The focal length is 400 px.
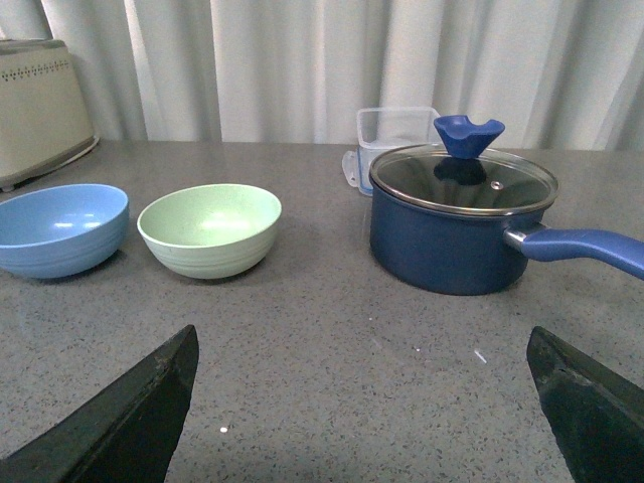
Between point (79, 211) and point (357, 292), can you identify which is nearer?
point (357, 292)

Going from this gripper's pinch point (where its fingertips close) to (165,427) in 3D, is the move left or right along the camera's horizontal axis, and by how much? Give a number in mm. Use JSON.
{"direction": "left", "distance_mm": 41}

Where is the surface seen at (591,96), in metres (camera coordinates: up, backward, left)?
(0.271, -0.715, -0.484)

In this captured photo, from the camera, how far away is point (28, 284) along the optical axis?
0.38 m

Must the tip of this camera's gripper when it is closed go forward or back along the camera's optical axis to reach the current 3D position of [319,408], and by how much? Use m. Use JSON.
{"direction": "forward", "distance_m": 0.162}

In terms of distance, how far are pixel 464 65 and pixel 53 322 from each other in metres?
0.72

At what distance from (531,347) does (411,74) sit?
2.221 ft

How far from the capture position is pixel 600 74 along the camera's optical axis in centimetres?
69.1

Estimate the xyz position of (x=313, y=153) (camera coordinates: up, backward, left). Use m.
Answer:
(0.168, -0.723, 0.016)

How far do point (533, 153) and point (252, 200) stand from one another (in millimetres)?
560

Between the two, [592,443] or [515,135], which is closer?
[592,443]

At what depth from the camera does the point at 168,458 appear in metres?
0.09

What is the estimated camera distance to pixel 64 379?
28.1 centimetres

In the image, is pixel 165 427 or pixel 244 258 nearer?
pixel 165 427

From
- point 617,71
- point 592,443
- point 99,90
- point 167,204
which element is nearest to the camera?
point 592,443

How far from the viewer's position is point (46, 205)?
0.43 meters

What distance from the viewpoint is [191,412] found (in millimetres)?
260

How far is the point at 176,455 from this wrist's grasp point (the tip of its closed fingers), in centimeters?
19.3

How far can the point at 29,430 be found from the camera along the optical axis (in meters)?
0.25

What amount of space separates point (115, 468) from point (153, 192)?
558 millimetres

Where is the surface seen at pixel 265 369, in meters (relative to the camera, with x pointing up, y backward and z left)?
(-0.089, -0.290, 0.042)

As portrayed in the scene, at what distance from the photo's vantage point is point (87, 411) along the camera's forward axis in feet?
0.23

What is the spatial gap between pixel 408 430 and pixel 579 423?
0.18 metres

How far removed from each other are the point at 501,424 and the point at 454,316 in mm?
104

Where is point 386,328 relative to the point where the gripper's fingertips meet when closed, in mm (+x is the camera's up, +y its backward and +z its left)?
(-45, -228, -45)

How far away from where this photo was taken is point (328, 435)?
0.806ft

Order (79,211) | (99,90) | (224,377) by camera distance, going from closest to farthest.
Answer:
(224,377) < (79,211) < (99,90)
